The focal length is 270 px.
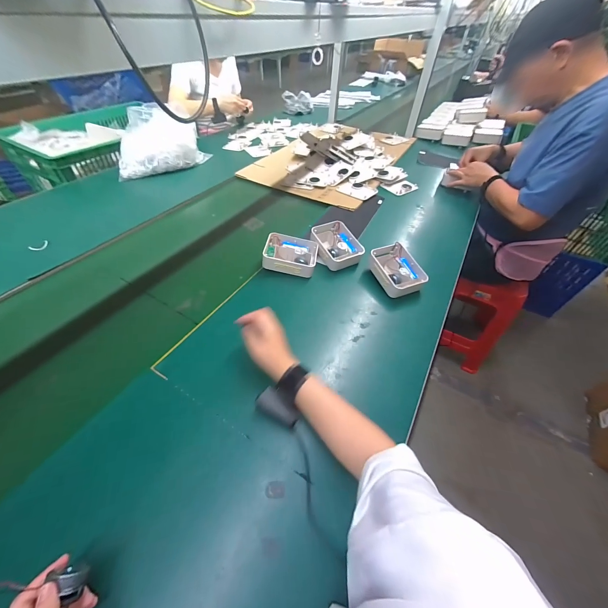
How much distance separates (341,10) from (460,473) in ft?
4.741

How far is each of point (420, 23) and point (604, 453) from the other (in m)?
1.788

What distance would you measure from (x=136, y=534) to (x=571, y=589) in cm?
127.3

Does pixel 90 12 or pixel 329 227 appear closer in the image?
pixel 90 12

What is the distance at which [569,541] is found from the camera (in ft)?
2.827

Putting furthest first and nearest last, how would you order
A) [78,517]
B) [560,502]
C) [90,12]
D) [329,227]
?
[560,502], [329,227], [78,517], [90,12]

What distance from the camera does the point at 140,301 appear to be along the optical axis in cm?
59.2

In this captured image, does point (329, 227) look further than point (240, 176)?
No

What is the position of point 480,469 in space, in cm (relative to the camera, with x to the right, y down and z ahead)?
(68.9, 64.6, 103.4)

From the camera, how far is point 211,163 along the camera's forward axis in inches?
42.06

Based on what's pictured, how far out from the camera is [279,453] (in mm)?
403

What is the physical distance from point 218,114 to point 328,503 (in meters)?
1.477

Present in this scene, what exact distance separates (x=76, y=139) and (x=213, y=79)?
662 millimetres

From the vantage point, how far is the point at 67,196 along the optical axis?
911 millimetres

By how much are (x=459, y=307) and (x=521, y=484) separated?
2.387ft

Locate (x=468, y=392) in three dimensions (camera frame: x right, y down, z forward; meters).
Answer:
(0.770, 0.413, 1.239)

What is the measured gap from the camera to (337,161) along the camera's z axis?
1008 mm

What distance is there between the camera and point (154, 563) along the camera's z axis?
330 millimetres

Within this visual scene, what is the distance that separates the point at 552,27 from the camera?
701 millimetres

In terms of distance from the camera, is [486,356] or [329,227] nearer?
[329,227]

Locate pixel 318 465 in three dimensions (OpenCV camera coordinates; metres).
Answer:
(0.021, 0.237, 0.391)

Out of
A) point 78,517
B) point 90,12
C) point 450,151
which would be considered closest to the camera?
point 90,12

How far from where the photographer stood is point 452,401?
1.145 m
